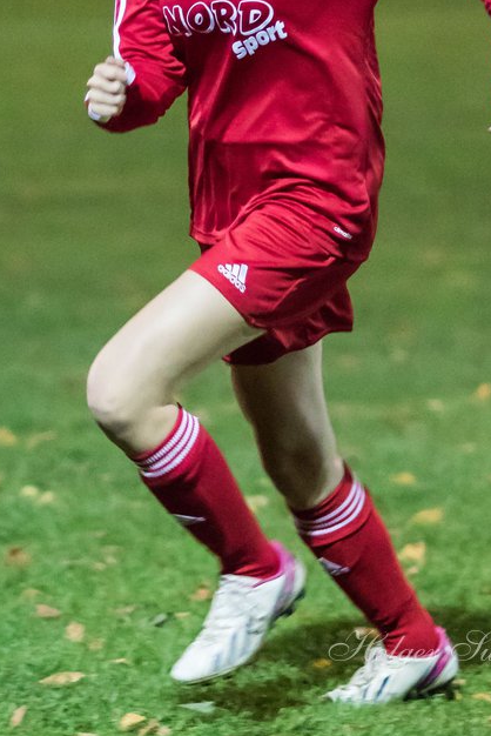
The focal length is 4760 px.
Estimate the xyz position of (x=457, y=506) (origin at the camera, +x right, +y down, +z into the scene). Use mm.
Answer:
(566, 369, 12731)

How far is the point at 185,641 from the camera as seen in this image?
10373 millimetres

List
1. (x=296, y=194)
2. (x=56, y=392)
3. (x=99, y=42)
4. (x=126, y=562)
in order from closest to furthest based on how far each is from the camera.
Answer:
1. (x=296, y=194)
2. (x=126, y=562)
3. (x=56, y=392)
4. (x=99, y=42)

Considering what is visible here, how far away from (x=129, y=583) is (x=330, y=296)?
2.09 meters

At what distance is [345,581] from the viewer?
9.72 metres

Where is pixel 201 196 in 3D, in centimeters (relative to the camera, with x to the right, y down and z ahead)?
(-9, -34, 942)

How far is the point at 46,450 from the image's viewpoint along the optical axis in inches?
547

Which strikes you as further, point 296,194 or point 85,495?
point 85,495

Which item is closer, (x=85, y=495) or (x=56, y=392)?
(x=85, y=495)

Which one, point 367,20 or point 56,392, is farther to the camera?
point 56,392

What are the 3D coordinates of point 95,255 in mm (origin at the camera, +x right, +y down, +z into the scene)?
(-623, -467, 19784)

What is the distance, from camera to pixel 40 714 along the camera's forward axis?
9.39 meters

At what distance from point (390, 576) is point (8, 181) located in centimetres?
1391

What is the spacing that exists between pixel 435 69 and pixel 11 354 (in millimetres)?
14635

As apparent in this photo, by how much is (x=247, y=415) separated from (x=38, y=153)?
51.4 ft

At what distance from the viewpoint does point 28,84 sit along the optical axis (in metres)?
29.5

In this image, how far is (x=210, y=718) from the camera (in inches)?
369

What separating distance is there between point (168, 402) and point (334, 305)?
594mm

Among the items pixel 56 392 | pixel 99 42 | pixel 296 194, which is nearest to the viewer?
pixel 296 194

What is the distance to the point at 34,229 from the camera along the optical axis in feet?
68.9

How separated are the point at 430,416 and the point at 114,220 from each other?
22.4 feet

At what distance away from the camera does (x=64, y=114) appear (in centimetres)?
2753

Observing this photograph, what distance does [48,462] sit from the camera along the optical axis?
13650mm
